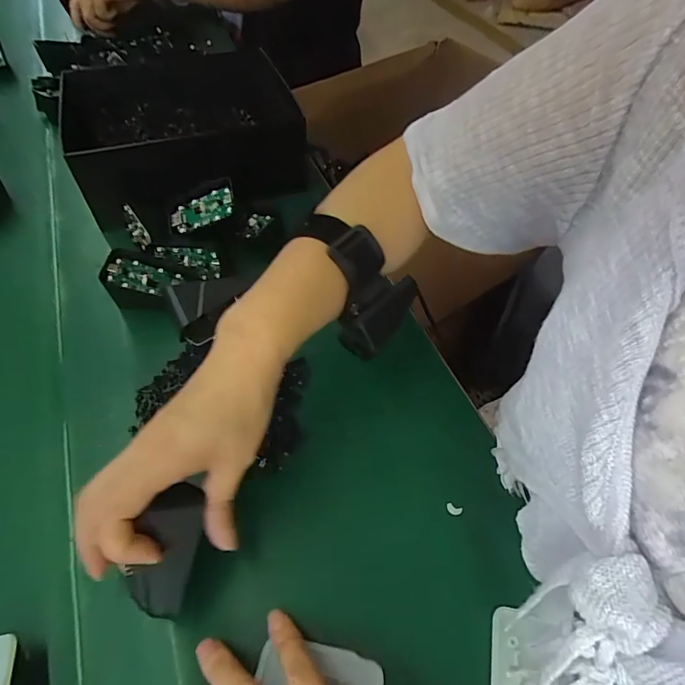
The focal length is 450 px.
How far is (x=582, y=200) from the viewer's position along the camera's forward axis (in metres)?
0.243

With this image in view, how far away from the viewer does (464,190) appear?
0.291 meters

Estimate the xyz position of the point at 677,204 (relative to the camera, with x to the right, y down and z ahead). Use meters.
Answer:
(0.117, -0.048, 0.157)

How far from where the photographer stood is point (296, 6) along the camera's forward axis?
66.9 cm

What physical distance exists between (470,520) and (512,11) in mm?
2644

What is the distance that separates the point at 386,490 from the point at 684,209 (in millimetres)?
242

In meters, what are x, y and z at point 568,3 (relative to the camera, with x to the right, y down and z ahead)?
(1.091, -1.635, 2.170)

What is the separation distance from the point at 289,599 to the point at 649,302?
25.4 cm

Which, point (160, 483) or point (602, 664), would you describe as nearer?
point (602, 664)

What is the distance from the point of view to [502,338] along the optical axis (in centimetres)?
81.8

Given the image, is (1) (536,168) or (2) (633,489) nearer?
(2) (633,489)

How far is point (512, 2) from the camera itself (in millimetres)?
2173

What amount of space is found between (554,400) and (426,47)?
0.960 meters

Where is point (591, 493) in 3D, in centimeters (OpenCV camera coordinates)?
(9.2, 5.6, 16.8)

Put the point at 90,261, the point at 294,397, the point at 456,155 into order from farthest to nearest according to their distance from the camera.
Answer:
1. the point at 90,261
2. the point at 294,397
3. the point at 456,155

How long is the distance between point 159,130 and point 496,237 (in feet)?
1.336

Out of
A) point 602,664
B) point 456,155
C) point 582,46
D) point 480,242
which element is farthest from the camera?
point 480,242

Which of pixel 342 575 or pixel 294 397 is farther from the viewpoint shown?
pixel 294 397

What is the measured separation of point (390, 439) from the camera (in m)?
0.349

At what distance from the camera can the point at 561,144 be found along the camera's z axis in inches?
8.98

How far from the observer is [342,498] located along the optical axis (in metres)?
0.319

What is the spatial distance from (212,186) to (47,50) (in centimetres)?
43.9

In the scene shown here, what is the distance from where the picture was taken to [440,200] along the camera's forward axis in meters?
0.303
